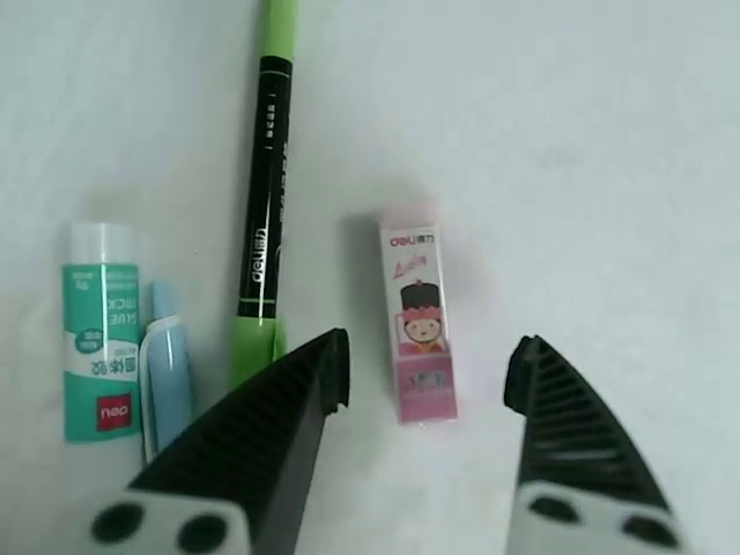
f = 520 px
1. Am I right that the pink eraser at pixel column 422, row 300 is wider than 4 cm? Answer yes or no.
No
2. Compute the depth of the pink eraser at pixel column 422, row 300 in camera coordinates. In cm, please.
16.5 cm
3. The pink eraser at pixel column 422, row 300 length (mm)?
76 mm
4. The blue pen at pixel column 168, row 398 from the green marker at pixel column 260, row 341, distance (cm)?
3.7 cm
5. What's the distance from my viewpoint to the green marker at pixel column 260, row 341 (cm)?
17.4 cm
